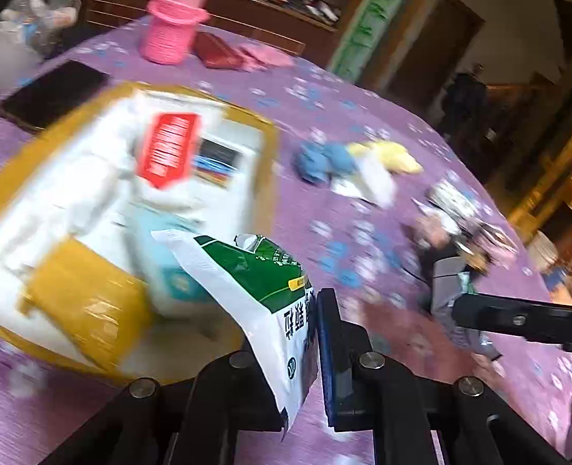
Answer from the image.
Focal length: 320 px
[request] Depth estimate for the point near [56, 92], please. (Unit: centimetres)
[reply] Roughly 26.5 centimeters.
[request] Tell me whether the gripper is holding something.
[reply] Yes, it is.
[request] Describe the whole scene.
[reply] A black gripper holds a white, green and black wrapper above a table covered with a purple floral cloth. To the left is an open box with a wooden rim containing red, yellow and other coloured packets. More small crumpled items lie on the right side of the table, with wooden chairs behind it.
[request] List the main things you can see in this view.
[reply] There is a wooden-edged box holding several packets, a patterned purple tablecloth, a black gripper holding a wrapper, some small crumpled items and wooden chairs.
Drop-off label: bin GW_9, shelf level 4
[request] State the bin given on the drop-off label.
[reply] The bin on the label is GW_9.
[request] Pixel [81, 77] or the point near [174, 30], farther from camera?
[reply] The point near [174, 30].
[request] At what distance from the camera does the red packet near [218, 50] appear (centimetres)?
[reply] Roughly 51.5 centimeters.
[request] From this vantage point, how far off is the point near [169, 150] (centimetres)?
[reply] Roughly 22.4 centimeters.
